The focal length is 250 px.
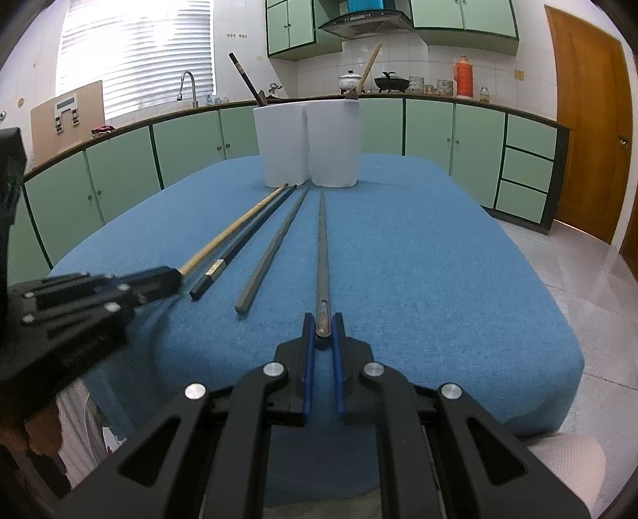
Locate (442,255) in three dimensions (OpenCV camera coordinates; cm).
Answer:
(9.8, -0.3, 18.2)

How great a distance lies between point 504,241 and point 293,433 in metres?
0.236

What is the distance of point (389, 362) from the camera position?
10.9 centimetres

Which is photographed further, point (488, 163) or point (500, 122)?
point (488, 163)

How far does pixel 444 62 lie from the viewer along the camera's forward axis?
1427 mm

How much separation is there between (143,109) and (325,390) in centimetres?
217.0

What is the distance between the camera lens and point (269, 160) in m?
0.338

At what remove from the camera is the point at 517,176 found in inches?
46.65

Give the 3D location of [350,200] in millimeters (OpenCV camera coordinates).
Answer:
(37, -70, 289)

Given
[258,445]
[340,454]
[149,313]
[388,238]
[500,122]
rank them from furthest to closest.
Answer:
[500,122], [388,238], [149,313], [340,454], [258,445]

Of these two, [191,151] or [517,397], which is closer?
[517,397]

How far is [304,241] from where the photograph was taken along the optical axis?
0.210 m

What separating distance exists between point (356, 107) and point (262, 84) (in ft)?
8.044

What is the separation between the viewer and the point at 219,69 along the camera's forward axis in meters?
1.648

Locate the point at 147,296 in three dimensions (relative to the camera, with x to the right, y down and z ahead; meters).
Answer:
(-0.097, 0.021, 0.117)

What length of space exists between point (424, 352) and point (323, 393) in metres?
0.054

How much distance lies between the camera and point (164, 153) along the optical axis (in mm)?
1201

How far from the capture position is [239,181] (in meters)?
0.406

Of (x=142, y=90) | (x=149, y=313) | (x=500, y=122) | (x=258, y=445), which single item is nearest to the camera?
(x=258, y=445)

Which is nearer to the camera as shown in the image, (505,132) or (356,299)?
(356,299)

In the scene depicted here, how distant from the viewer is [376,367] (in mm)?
79

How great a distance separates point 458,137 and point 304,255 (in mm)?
1684

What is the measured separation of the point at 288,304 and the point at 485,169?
5.709 ft
